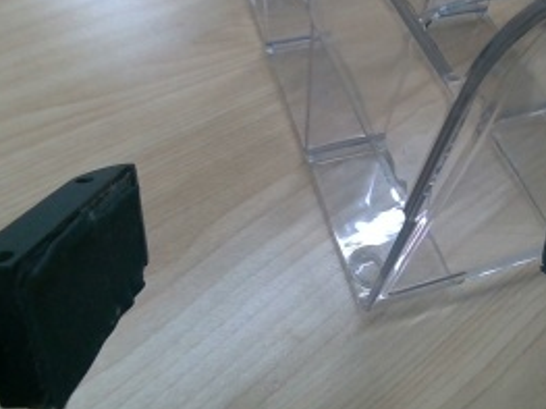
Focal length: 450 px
Of the point at x=183, y=270 and the point at x=75, y=337, the camera is closer to the point at x=75, y=337.
The straight-line distance between the point at x=258, y=314 and the box seen at x=376, y=119 is 117 millimeters.
The distance of the point at x=183, y=270 from the point at x=75, y=337 is about 112 millimeters.
From the lens, the point at x=119, y=192 is about 92 millimeters away.
Relative to the camera, the box seen at x=376, y=119 sits at a depth of 229 millimeters.
